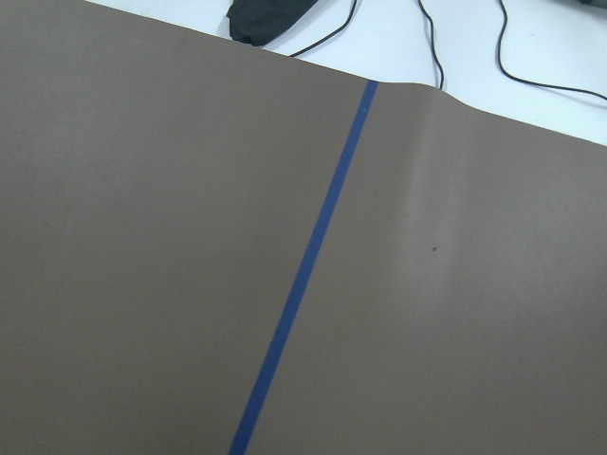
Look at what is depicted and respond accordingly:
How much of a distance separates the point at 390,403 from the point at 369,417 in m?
0.02

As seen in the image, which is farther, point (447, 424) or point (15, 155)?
point (15, 155)

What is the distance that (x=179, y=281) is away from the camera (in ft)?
1.06

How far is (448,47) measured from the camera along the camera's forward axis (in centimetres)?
59.0

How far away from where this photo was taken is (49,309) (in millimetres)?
311

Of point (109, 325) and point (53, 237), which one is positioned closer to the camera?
point (109, 325)

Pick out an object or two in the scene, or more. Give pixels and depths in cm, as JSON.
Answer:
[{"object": "dark cloth", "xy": [270, 14], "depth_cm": 57.2}]

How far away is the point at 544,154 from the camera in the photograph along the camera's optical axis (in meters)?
0.39

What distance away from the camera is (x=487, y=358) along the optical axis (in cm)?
30.9

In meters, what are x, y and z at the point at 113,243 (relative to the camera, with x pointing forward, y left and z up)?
(0.335, 0.145, -0.011)

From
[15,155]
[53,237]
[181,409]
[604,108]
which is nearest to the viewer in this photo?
[181,409]

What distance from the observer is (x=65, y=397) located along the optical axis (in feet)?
0.94

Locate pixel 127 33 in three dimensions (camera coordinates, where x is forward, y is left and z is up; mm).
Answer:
(432, 173, 193)

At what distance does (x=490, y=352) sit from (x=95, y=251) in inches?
11.75

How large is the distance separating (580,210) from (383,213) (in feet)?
0.54

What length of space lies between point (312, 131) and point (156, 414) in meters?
0.25

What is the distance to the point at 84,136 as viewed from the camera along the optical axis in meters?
0.38

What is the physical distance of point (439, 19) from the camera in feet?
2.01
